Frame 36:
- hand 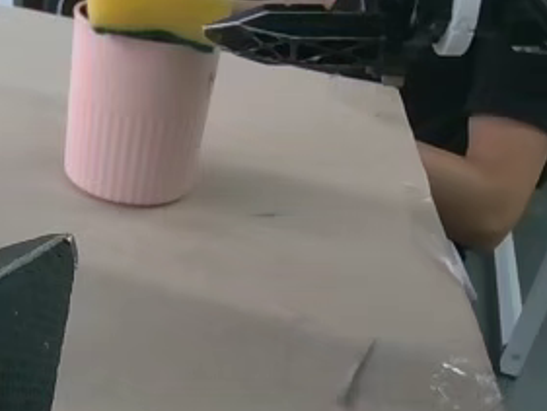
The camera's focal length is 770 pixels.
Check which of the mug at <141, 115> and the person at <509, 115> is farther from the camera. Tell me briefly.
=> Looks like the person.
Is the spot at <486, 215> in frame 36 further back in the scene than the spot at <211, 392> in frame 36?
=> Yes
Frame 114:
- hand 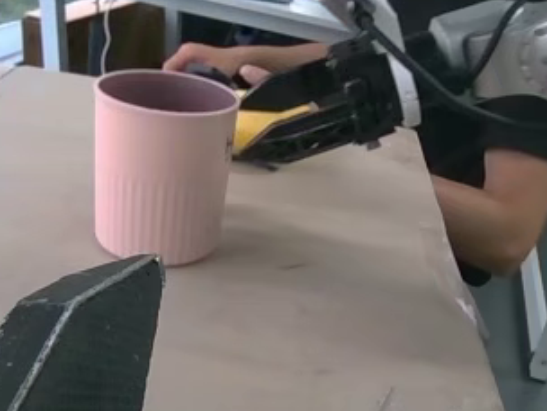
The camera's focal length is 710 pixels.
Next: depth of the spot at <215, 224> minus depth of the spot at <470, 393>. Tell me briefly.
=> Roughly 7.8 cm farther from the camera.
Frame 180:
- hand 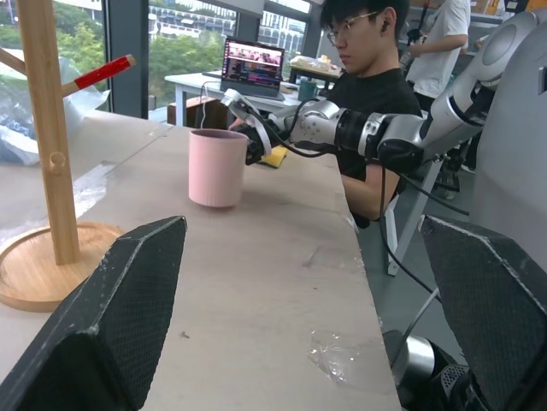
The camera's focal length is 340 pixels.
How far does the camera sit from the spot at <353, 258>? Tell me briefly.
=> Looks like 42.4 cm.
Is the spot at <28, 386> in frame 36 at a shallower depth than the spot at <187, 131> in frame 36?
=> Yes
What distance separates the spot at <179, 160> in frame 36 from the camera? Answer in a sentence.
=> The spot at <179, 160> in frame 36 sits about 40.9 cm away.
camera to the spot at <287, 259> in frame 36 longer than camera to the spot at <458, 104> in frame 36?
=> No
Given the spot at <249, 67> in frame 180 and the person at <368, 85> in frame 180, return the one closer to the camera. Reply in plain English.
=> The person at <368, 85> in frame 180, by the look of it.
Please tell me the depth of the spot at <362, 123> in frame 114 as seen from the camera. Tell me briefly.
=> Roughly 44.4 cm from the viewpoint.
